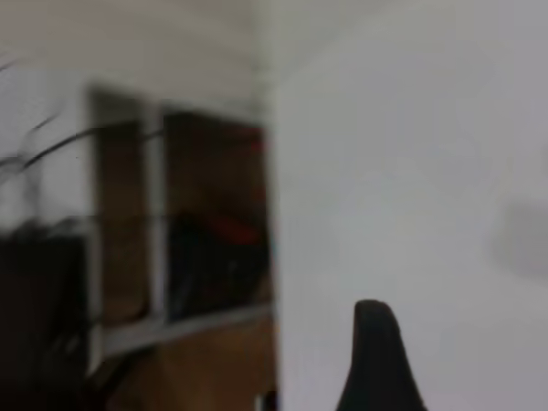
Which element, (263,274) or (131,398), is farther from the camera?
(131,398)

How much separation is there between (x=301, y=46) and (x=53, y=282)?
27.85 inches

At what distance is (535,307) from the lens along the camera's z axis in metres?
0.477

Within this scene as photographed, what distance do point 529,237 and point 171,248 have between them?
112.4 centimetres

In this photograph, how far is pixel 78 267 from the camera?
1084mm

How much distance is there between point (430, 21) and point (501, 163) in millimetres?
148

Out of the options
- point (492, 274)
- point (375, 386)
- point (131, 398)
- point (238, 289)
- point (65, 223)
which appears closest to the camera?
point (375, 386)

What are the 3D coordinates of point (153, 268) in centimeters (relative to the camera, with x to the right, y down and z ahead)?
(-29.2, 15.3, 137.0)

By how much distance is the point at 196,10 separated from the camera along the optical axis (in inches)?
24.08

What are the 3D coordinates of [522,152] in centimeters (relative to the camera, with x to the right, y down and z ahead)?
(21.3, -4.5, 47.9)

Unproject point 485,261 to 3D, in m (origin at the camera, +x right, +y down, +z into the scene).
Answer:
(0.189, 0.050, 0.500)

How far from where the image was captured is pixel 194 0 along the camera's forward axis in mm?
600

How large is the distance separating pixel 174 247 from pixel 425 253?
41.26 inches

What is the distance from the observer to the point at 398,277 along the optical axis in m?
0.549

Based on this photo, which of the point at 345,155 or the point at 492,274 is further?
the point at 345,155

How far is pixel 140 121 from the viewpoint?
4.479 feet

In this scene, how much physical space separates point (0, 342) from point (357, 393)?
1.070 metres

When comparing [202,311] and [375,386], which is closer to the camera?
[375,386]

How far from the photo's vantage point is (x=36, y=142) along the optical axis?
113.8cm

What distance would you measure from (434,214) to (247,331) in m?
1.392

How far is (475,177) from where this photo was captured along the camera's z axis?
1.649 ft

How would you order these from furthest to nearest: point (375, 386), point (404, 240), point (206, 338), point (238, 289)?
point (206, 338)
point (238, 289)
point (404, 240)
point (375, 386)

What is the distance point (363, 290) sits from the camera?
57.3 centimetres
